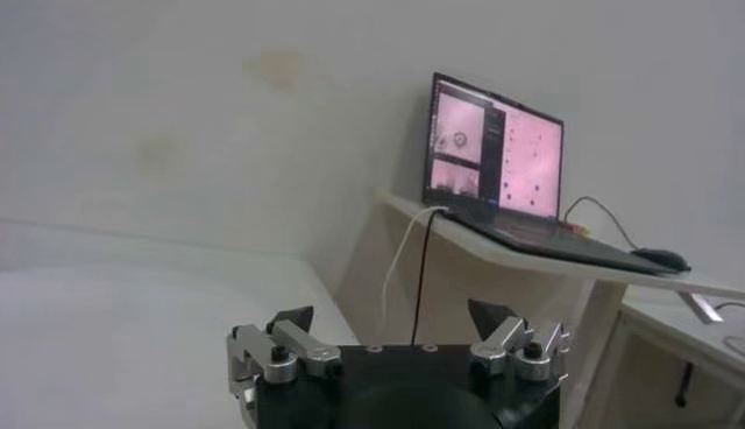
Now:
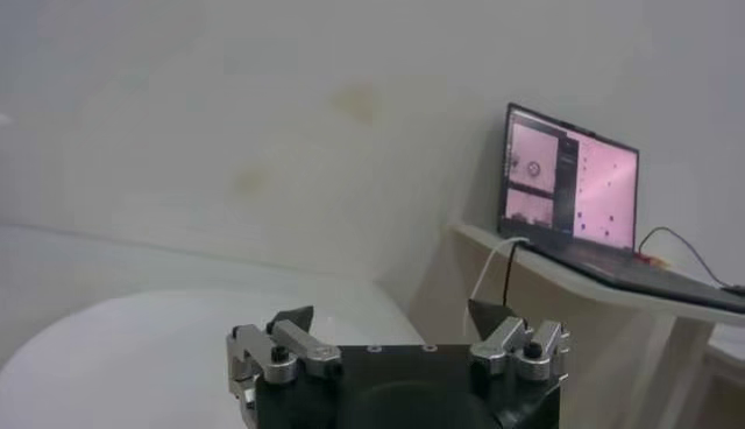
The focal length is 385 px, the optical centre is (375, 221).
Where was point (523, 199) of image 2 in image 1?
[449, 170]
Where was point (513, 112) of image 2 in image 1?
[439, 82]
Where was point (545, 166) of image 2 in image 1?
[471, 136]
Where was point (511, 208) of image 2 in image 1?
[437, 178]
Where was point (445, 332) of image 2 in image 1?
[378, 307]
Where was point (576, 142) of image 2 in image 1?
[503, 113]
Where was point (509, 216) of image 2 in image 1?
[434, 186]
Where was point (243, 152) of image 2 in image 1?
[146, 121]
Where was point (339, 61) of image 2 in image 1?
[251, 23]
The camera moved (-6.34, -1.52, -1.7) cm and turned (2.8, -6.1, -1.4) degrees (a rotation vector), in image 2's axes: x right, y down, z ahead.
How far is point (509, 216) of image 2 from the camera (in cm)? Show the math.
Same point in image 1: (434, 186)
Lens distortion: small
Corrected for the turn = (434, 186) rotated by (-2.8, 6.1, 1.4) degrees = (477, 206)
Disparity in x = 477 - 509 = -32 px
Pixels from centre = 477 - 375 = 102 px
Depth = (focal length * move right - pixels from centre * move ahead) / disparity = (385 * (-6.34) - 102 * (-1.7)) / (-32) = (-2440.9 - (-173.4)) / (-32) = -2267.5 / (-32) = 70.9 cm
